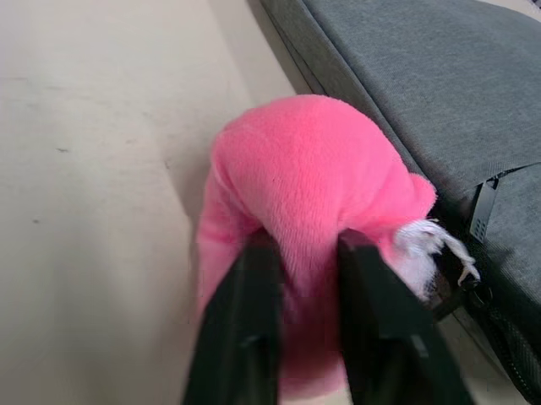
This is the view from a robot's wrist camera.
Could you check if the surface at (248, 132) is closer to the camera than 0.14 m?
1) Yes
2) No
1

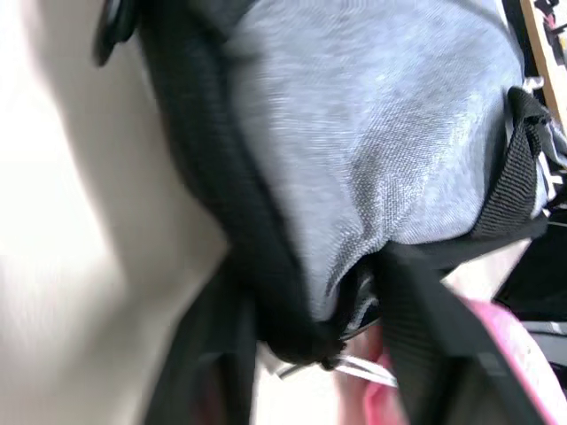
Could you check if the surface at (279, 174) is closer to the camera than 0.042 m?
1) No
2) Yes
1

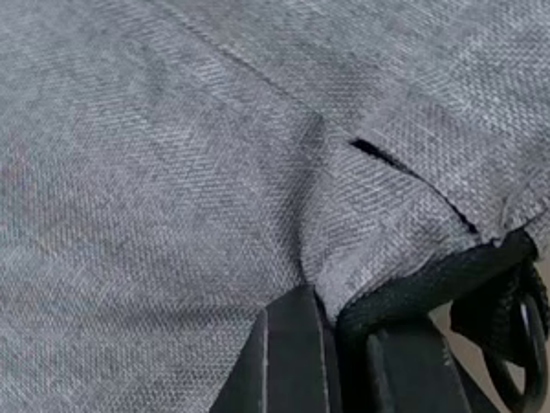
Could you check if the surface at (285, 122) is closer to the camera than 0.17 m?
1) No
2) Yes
2

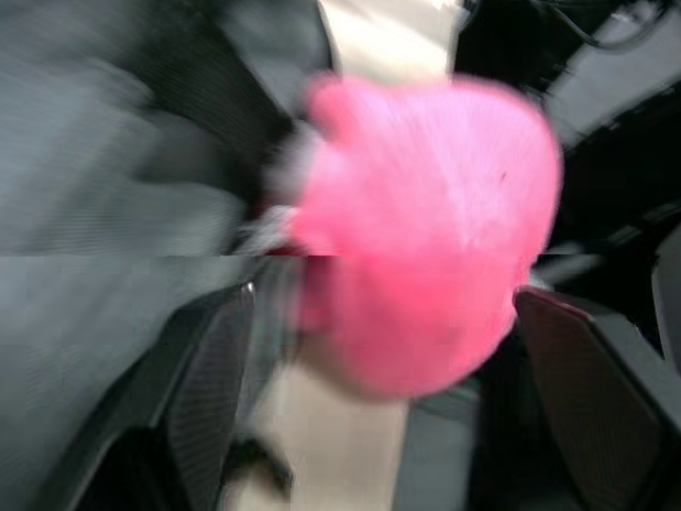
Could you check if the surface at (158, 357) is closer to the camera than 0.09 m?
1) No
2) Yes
2

